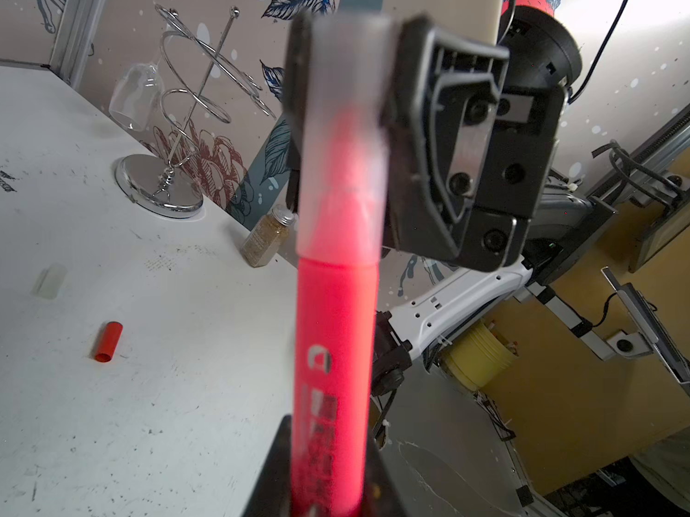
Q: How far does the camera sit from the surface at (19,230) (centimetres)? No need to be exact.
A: Close to 33 centimetres.
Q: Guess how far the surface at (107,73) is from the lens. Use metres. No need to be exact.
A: 0.62 metres from the camera.
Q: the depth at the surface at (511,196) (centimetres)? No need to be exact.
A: Looks like 12 centimetres.
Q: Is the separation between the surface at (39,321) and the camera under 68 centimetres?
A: yep
